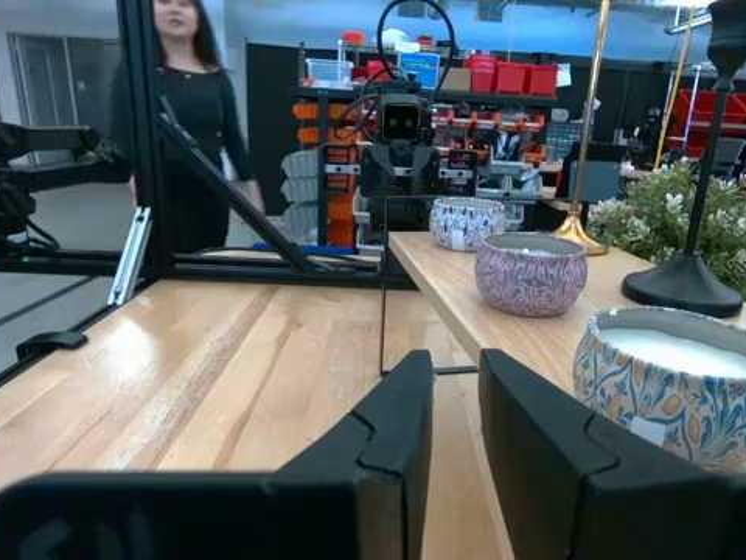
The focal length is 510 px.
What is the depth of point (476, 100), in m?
2.378
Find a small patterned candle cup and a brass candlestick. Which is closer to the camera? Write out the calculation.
Small patterned candle cup: at (532, 266), depth ≈ 26.7 cm
Brass candlestick: at (569, 226), depth ≈ 44.3 cm
Comparison: 26.7 < 44.3
Answer: small patterned candle cup
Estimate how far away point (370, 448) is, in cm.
6.3
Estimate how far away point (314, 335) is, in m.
0.596
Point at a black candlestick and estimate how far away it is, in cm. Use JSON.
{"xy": [679, 285], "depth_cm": 30.3}
